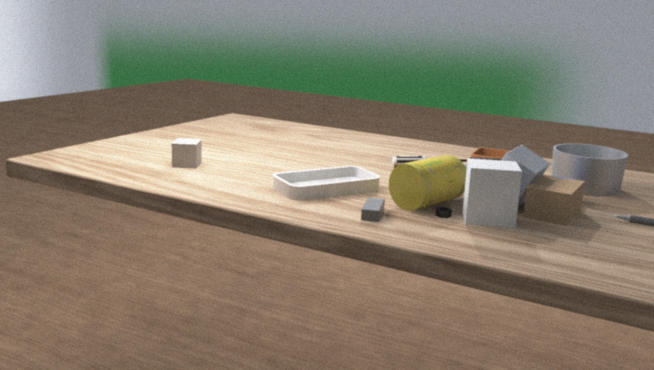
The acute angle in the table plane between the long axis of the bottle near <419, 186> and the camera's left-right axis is 43°.
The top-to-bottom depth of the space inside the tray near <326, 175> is 17 mm.
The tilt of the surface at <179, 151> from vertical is 0°.
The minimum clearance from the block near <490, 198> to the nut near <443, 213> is 17 mm.
